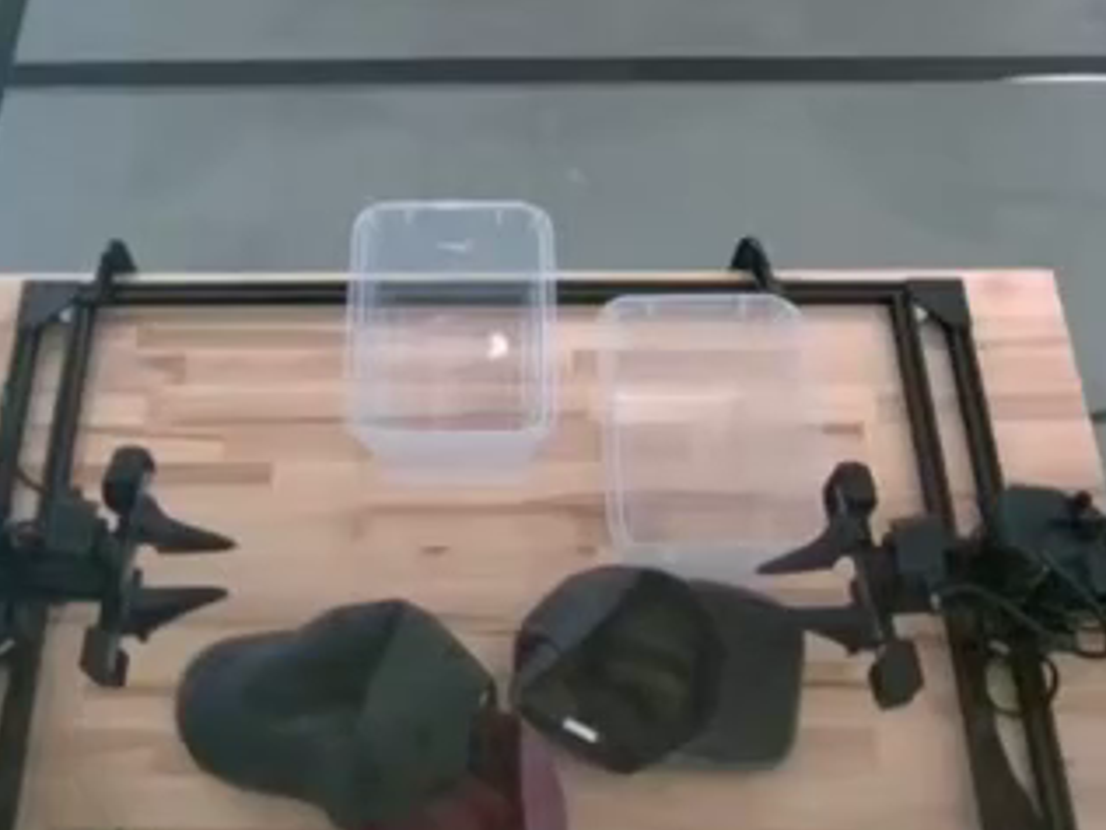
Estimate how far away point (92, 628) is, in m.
0.826
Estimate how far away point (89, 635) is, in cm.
82.4
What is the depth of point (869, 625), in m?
0.834
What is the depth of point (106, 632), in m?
0.825
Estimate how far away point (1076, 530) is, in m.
0.785
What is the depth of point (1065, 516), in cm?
79.0
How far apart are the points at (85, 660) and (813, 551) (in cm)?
56.0
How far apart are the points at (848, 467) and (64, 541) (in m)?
0.603
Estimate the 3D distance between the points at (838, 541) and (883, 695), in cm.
12.0
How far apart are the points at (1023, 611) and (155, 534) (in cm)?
70.3
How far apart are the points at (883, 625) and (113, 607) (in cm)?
58.9
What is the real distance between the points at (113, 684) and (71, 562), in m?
0.104
